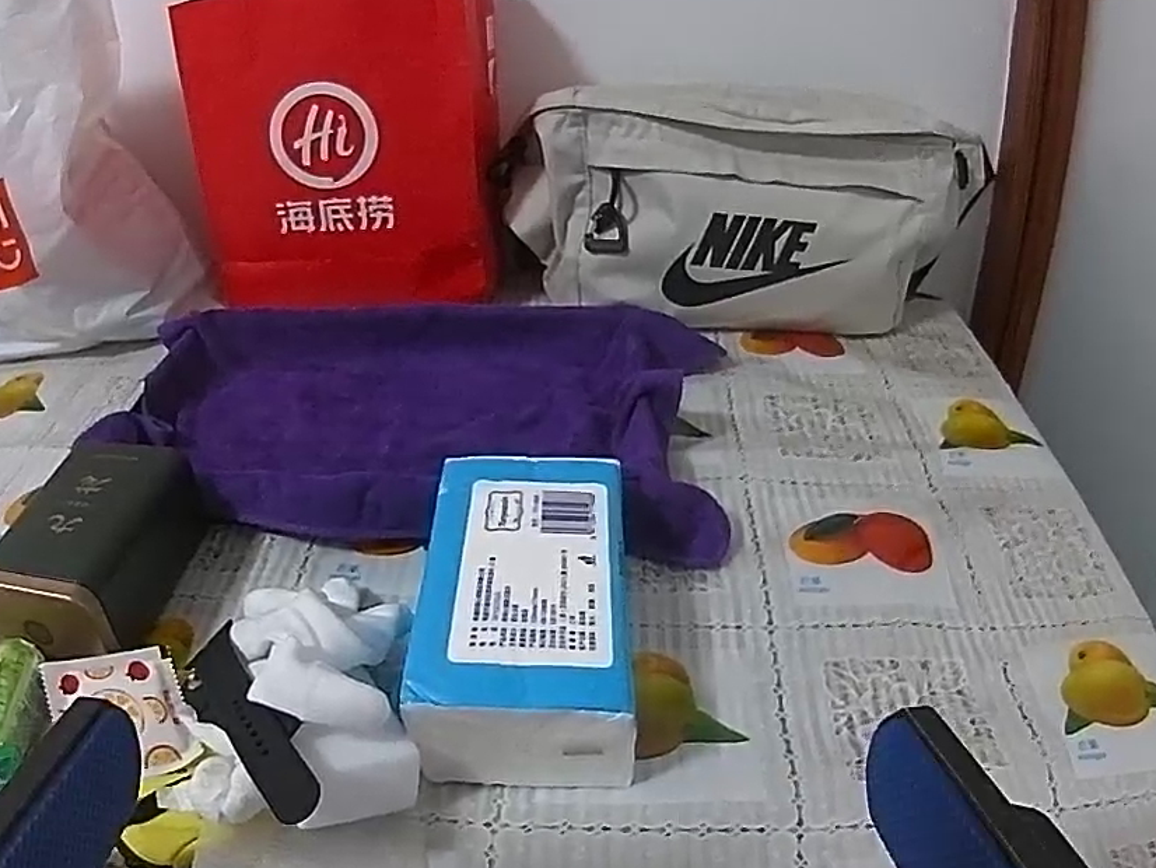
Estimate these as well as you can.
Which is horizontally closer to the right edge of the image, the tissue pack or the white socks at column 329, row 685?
the tissue pack
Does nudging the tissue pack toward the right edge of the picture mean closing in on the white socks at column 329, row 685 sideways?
no
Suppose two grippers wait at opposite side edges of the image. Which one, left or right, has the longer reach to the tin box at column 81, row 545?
right
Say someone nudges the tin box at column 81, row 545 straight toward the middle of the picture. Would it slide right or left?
right
